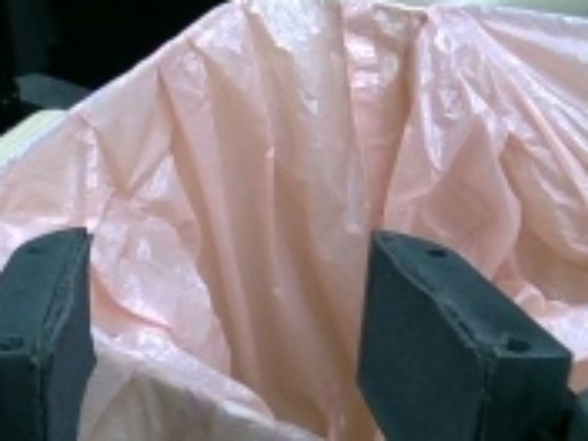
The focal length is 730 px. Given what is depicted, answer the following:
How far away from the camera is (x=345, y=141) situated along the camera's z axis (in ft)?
0.802

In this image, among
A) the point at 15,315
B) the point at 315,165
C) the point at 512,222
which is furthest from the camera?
the point at 315,165

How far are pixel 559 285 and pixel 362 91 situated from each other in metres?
0.084

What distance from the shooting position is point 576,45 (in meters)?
0.224

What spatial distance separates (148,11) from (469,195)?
4.673ft

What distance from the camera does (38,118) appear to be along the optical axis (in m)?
0.742

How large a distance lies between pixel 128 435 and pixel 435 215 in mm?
131

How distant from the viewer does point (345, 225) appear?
0.248 meters

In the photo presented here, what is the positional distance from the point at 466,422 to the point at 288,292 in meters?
0.178

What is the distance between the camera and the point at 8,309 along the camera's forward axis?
0.252 ft

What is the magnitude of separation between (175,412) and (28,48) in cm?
175.3

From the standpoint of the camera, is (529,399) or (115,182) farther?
(115,182)

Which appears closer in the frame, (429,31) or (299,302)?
(429,31)

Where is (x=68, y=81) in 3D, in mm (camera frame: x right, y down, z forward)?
(-569, -351, 1776)

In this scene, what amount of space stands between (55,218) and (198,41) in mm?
85

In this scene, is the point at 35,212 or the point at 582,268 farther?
the point at 582,268

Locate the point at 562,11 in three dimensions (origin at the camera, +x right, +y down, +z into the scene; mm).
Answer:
(103, -81, 310)

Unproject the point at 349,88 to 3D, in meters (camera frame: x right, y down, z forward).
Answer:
(0.017, -0.043, 0.246)

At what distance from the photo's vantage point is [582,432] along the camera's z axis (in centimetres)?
7.1

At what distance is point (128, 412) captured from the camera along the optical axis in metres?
0.114

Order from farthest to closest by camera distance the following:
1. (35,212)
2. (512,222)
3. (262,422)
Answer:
(512,222) → (35,212) → (262,422)

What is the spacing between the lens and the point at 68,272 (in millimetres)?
88

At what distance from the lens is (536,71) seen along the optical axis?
0.224m
